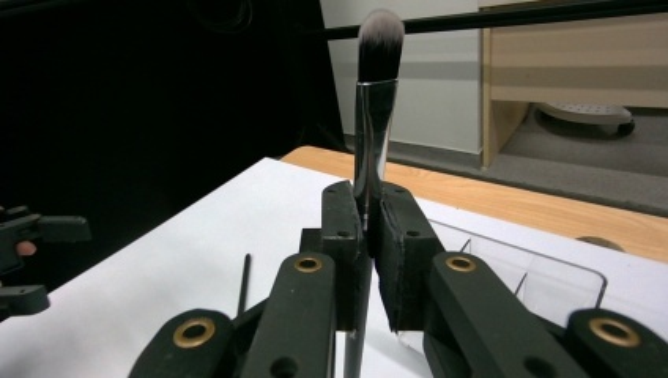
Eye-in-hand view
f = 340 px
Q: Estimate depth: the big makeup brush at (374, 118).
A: It's roughly 8.3 cm from the lens.
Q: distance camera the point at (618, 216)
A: Close to 39.1 cm.
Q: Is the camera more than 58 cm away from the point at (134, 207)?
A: Yep.
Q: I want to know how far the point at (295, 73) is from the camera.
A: About 153.2 cm.
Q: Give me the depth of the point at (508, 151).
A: Maybe 163.5 cm.
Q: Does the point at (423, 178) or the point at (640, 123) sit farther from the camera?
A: The point at (640, 123) is more distant.
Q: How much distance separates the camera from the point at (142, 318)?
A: 39.6 cm.
